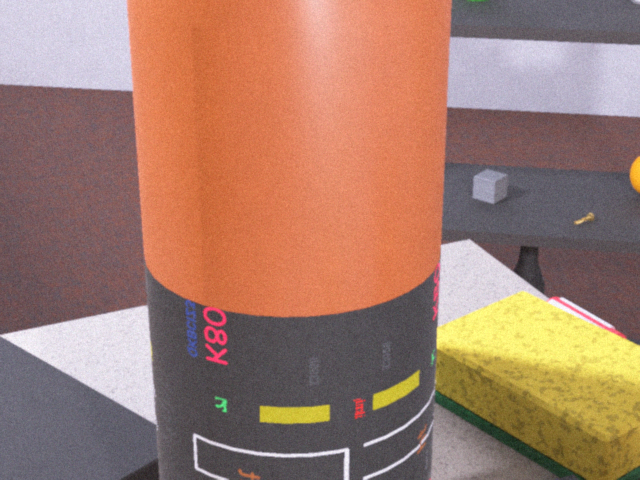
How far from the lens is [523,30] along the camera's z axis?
1676 mm

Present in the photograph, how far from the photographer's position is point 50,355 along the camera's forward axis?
614 millimetres

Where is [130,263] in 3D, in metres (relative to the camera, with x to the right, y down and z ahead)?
(-0.381, 0.047, 2.465)

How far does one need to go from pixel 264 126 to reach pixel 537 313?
0.312 m

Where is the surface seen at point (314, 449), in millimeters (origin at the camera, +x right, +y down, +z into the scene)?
(-2, 59, 345)

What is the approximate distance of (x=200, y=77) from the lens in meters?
0.304

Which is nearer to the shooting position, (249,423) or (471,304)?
(249,423)

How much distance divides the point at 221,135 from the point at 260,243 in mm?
30

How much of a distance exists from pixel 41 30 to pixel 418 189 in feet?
10.704

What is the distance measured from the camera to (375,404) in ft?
1.136

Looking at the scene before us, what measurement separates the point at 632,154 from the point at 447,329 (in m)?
2.548

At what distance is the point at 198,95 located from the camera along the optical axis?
30.7cm

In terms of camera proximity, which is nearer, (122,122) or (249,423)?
(249,423)

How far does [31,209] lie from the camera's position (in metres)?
2.712

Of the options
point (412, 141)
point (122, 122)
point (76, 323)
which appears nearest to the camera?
point (412, 141)

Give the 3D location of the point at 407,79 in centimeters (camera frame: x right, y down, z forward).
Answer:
(2.2, -4.1, 31.2)

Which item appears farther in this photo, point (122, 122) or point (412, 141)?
point (122, 122)

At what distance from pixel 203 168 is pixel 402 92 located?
54 mm

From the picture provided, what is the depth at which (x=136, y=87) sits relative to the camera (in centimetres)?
32.9

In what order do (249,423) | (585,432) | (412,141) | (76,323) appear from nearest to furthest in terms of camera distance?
(412,141) < (249,423) < (585,432) < (76,323)

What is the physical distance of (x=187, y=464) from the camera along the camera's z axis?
1.188 ft

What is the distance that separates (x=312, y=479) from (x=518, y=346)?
0.229 metres

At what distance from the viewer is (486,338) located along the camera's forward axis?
56.4 cm
